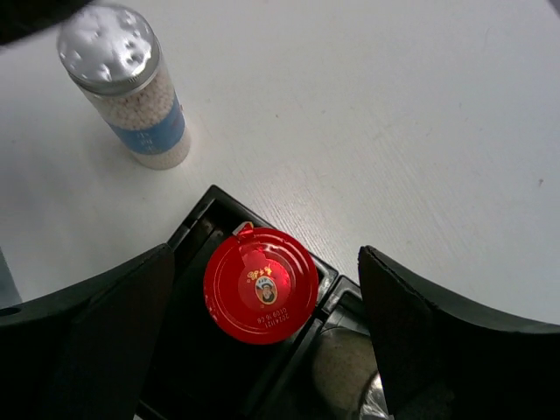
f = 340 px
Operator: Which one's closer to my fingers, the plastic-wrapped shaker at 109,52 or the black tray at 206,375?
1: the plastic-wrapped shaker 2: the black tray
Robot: 1
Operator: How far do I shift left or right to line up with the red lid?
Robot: Left: 0.005 meters
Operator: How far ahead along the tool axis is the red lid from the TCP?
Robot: 0.013 meters
